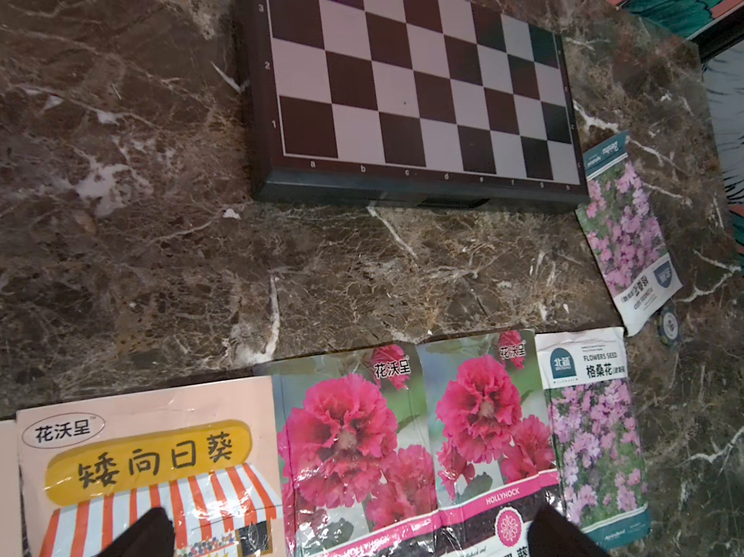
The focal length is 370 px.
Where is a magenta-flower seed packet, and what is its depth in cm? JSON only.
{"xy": [617, 219], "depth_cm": 36.5}
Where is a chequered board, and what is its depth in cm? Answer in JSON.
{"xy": [428, 85], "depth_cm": 24.8}
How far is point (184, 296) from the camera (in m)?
0.196
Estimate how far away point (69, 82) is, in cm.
18.6
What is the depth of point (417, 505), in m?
0.235
